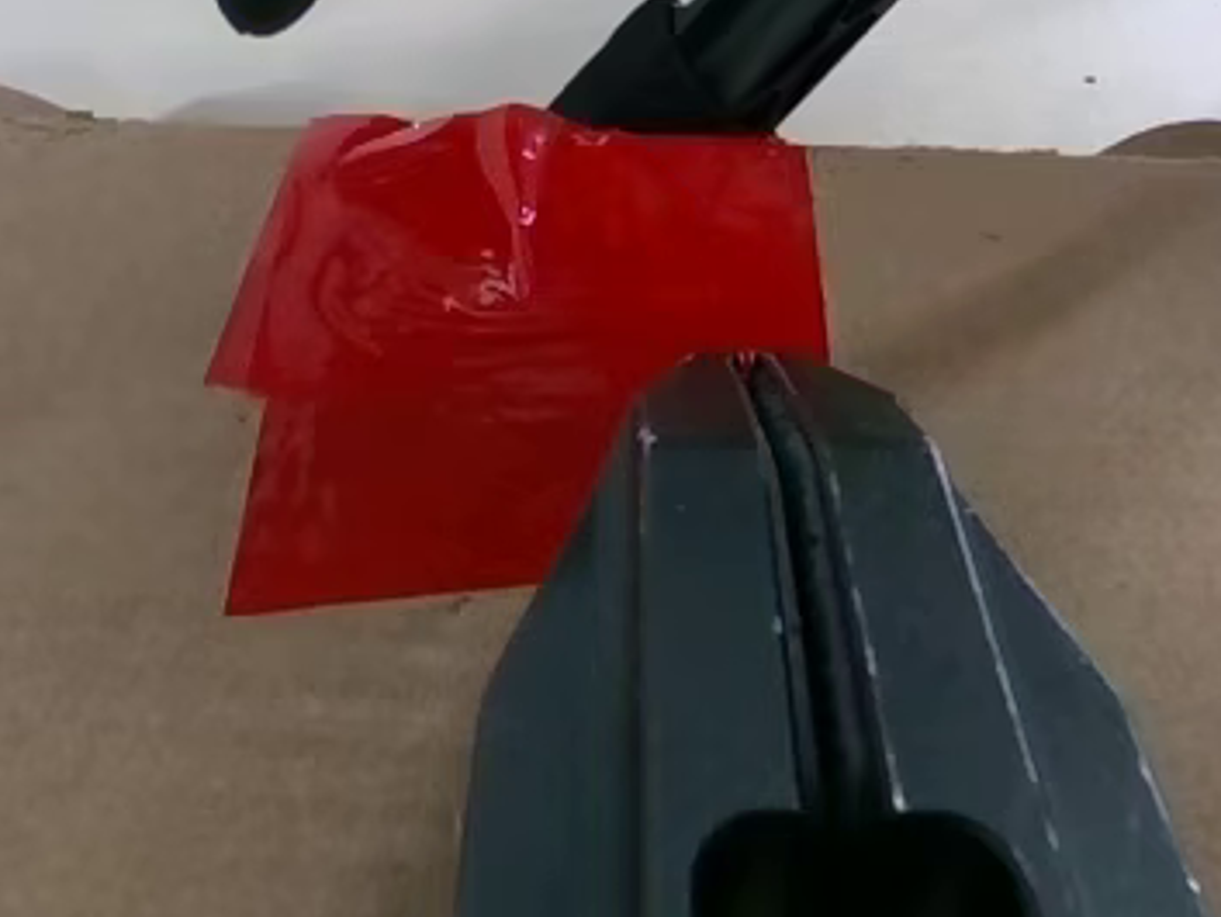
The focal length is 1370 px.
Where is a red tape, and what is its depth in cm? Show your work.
Position in the image: (465, 285)
Endpoints: (208, 373), (825, 318)
Size in the image = √((825 - 208)² + (373 - 318)²) = 619 px
True size ≈ 5.2 cm
Depth = focal length · true size / size in the image = 1370 · 5.2 / 619 = 11.5 cm
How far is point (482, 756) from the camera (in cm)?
6.7
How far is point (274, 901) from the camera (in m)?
0.08
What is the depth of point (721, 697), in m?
0.06
